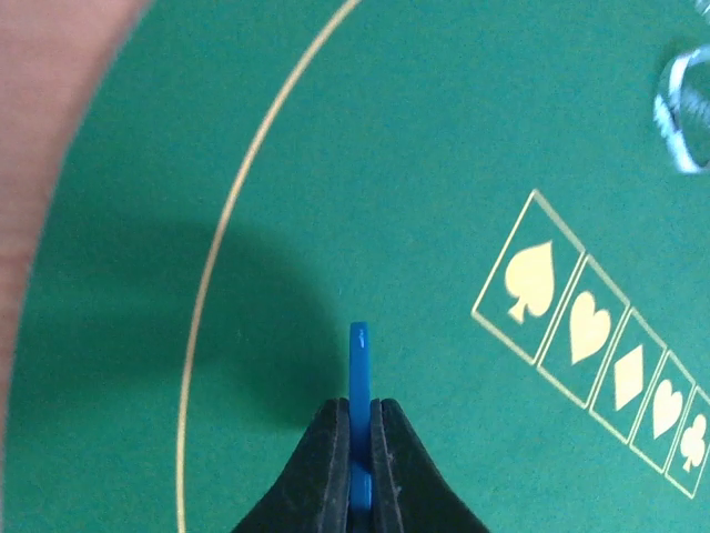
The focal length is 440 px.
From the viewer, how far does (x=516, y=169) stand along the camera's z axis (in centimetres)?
16.2

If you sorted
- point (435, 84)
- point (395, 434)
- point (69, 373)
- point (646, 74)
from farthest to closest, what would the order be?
point (646, 74), point (435, 84), point (69, 373), point (395, 434)

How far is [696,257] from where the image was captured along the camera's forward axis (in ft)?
0.778

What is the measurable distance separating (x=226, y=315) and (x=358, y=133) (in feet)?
0.210

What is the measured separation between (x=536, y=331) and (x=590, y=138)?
3.37 inches

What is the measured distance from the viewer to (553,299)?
17.8cm

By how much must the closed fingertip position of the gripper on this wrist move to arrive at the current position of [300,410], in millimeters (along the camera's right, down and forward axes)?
(-16, 6, 30)

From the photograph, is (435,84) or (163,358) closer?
(163,358)

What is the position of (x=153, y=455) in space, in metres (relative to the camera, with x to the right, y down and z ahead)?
(-0.049, 0.046, 0.106)

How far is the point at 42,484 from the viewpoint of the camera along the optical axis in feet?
0.311

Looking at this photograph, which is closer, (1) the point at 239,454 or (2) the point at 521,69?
(1) the point at 239,454

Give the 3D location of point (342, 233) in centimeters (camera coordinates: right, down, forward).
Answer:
(-0.3, -1.0, 12.7)

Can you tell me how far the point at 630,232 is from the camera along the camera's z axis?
0.666 feet

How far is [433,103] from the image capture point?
14.1cm

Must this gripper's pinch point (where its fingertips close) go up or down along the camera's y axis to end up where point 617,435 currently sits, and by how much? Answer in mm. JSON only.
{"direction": "down", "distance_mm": 47}

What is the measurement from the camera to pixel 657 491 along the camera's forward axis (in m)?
0.233

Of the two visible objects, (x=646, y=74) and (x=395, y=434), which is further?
(x=646, y=74)

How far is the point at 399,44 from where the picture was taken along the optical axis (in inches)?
5.22

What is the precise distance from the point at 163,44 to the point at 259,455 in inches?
4.22

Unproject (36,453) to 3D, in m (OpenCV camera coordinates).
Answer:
(-0.069, 0.041, 0.094)

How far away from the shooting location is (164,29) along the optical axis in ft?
0.330

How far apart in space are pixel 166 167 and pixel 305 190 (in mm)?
36

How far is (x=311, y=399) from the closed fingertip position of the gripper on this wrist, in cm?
3.4

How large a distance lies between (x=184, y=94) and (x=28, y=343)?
6.6cm

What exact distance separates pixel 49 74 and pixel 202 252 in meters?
0.049

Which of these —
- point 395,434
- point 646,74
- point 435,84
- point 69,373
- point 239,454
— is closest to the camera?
point 395,434

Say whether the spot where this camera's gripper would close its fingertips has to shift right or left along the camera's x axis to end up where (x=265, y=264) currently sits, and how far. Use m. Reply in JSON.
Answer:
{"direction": "left", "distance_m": 0.024}
